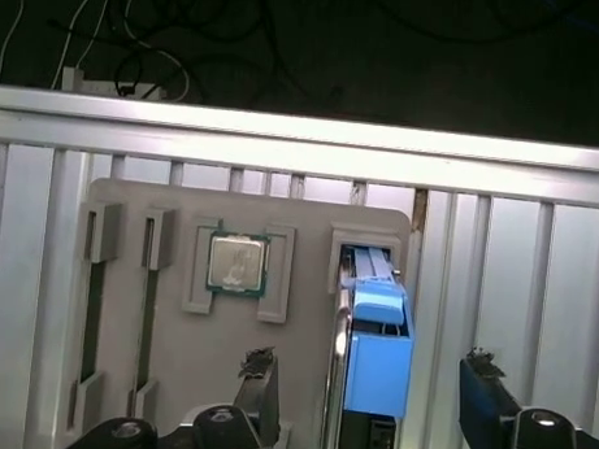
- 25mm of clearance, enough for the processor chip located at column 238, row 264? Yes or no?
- no
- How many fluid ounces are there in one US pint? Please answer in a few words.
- 16 US fluid ounces
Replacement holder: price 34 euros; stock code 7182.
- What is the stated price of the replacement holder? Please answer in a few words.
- 34 euros
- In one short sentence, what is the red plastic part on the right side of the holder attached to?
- The plastic part on the right side of the holder is blue rather than red, and it is attached to a shiny metal component.
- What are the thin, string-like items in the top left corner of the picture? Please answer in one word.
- Cables
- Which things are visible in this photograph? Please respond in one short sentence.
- The photograph shows a grey holder tray, a processor chip, a component with a blue handle, a ribbed metal surface, black gripper fingers and some cables.
